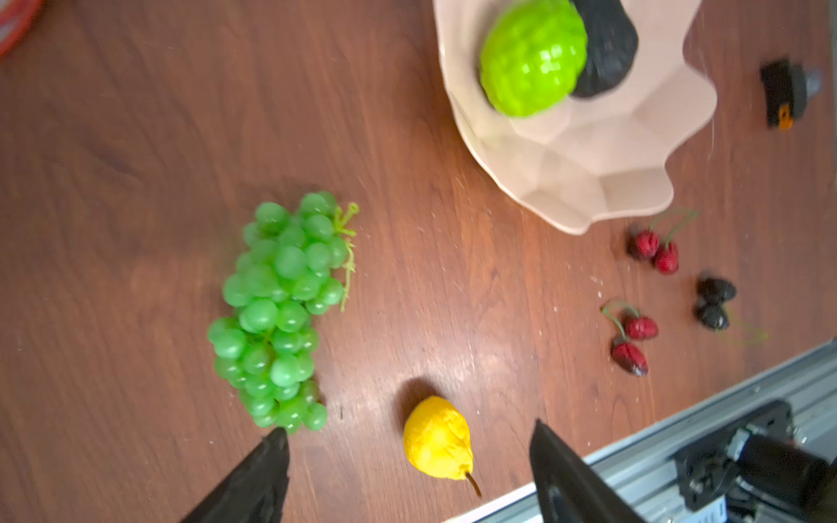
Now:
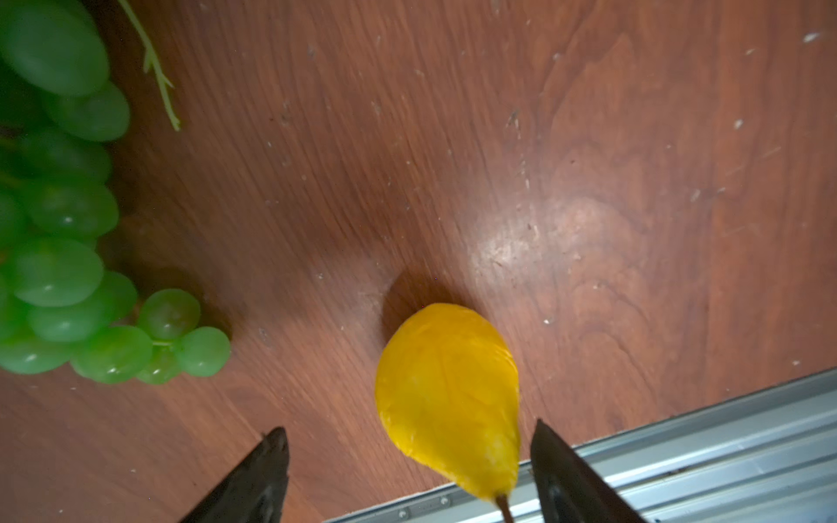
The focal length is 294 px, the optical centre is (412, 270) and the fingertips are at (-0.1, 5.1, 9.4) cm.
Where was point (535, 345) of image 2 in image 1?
[473, 425]
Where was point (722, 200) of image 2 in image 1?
[541, 361]
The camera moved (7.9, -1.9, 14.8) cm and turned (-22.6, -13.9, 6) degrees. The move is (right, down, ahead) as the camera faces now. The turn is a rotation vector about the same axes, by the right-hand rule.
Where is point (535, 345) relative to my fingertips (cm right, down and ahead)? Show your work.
Same point in image 1: (473, 425)
Lens distortion: small, but non-square pixels can throw off triangulation
Estimated depth ≈ 14.3 cm
Right of the camera ≈ 6.0 cm
Down from the camera ≈ 3.4 cm
From the fingertips = (right, down, depth) - fingertips = (6.0, 3.4, 14.3) - (-0.1, 5.1, 9.4) = (6.1, -1.7, 4.9) cm
Between the fingers? no
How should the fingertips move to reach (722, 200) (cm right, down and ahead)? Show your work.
Same point in image 1: (541, 361)
Lens distortion: small
Without the rotation = (541, 361) rotated by (22.6, 13.9, -6) degrees = (636, 227)
Disparity in x = 636 - 722 = -86 px
Pixels from centre = 636 - 412 = 224 px
Depth = (focal length * move right - pixels from centre * move ahead) / disparity = (294 * 7.9 - 224 * 14.8) / (-86) = (2322.6 - 3315.2) / (-86) = -992.6 / (-86) = 11.5 cm
Right of the camera ≈ 12.2 cm
Down from the camera ≈ -2.6 cm
From the fingertips = (right, down, depth) - fingertips = (12.2, -2.6, 11.5) - (-0.1, 5.1, 9.4) = (12.3, -7.7, 2.1) cm
Between the fingers? no
